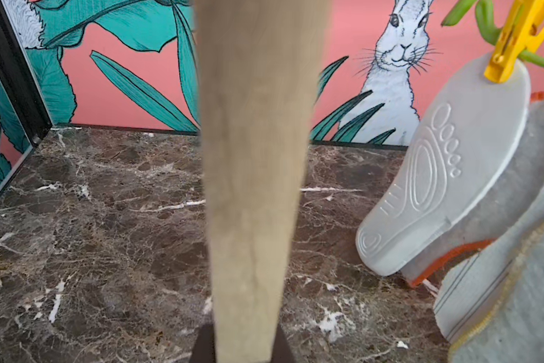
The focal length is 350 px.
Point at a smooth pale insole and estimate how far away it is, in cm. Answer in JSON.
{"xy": [468, 134], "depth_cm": 22.2}
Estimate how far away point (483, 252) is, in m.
0.230
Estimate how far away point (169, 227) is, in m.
0.404
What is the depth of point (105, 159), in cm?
48.2
